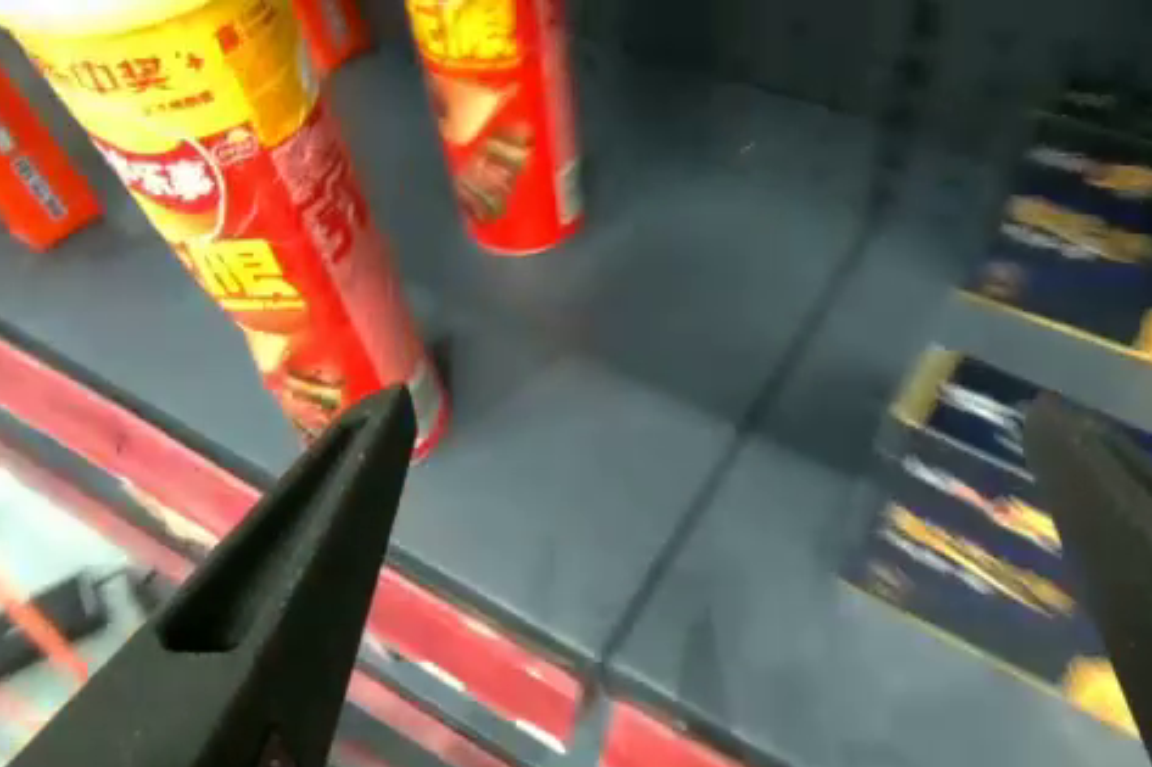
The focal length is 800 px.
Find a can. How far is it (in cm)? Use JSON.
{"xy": [490, 40], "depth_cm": 33.4}
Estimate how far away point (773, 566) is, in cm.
32.8
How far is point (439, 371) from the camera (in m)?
0.391
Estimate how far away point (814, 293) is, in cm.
41.9
